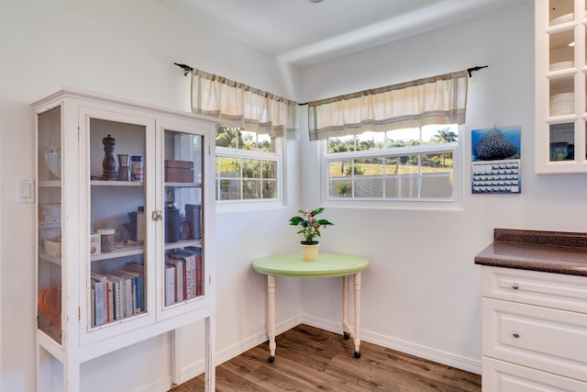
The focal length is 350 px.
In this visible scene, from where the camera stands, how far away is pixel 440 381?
91.3 inches

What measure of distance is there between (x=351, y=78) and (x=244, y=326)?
2.22m

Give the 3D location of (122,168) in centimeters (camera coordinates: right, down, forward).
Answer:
(-84, -13, 173)

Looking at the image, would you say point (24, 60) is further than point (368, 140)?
No

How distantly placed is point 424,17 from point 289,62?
1200 millimetres

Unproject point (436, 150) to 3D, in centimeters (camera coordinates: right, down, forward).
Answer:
(106, -34, 262)

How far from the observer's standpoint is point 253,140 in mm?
2953

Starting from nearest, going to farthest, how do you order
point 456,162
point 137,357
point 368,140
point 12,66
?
1. point 12,66
2. point 137,357
3. point 456,162
4. point 368,140

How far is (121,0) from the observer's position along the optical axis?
2.04 metres

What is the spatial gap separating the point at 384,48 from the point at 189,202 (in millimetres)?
1959

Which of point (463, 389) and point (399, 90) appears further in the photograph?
point (399, 90)

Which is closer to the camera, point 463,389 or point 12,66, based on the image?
point 12,66

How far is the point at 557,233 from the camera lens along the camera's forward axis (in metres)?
2.11

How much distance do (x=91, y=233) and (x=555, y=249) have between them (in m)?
2.45

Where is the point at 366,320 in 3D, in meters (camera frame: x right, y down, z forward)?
(0.61, 1.04, 2.95)

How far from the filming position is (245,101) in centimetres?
270

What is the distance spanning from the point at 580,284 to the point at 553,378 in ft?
1.49

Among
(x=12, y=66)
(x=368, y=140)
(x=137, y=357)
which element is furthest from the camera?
(x=368, y=140)

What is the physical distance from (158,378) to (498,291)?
2019 millimetres

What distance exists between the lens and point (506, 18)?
229 centimetres

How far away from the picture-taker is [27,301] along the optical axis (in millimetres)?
1694

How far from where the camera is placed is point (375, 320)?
2893mm

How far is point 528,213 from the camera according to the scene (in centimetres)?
222
